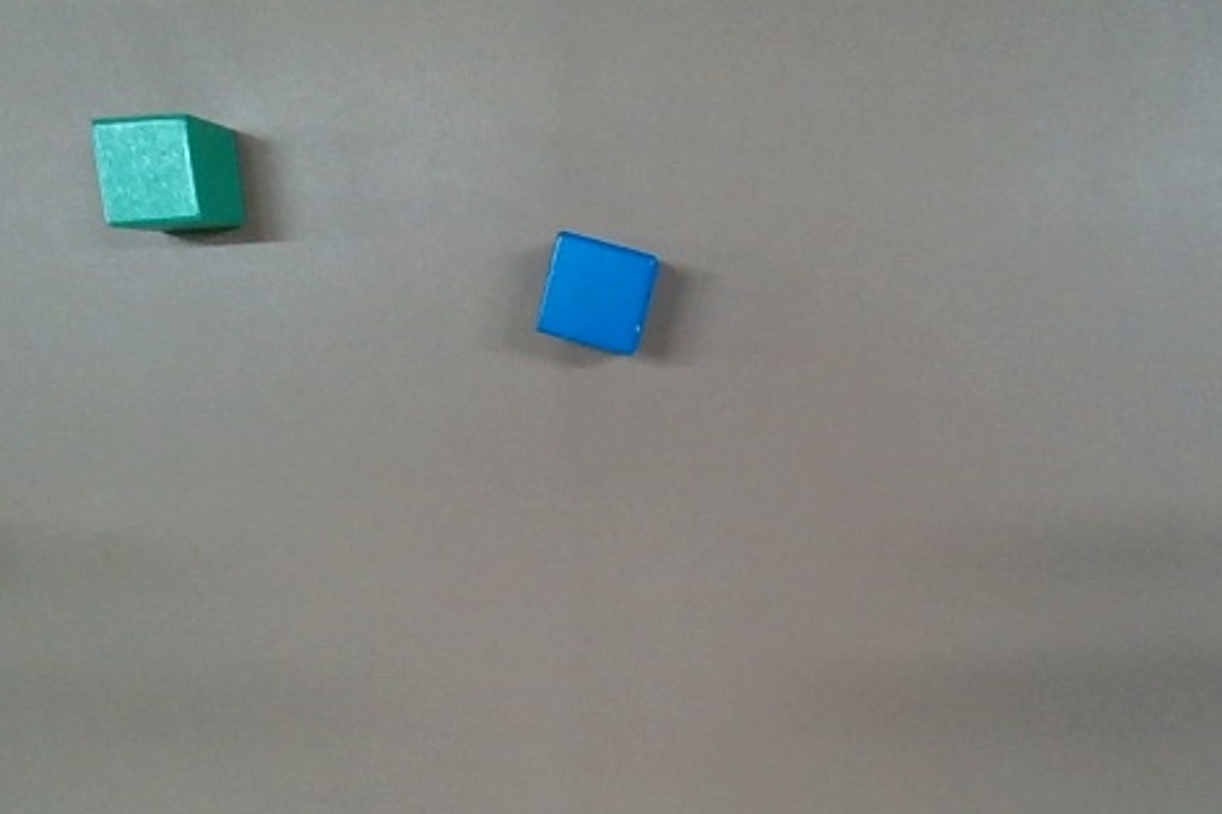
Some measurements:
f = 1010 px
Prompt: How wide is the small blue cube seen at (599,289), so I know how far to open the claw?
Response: 0.049 m.

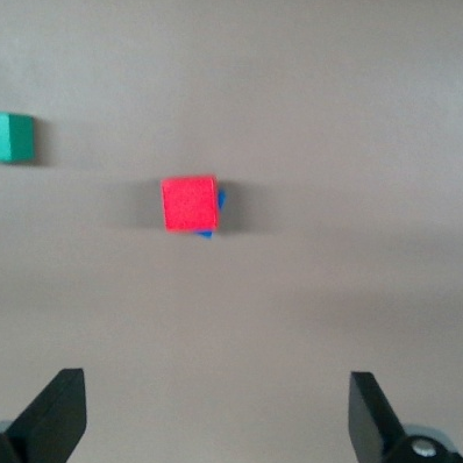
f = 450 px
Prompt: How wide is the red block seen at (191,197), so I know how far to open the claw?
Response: 0.053 m.

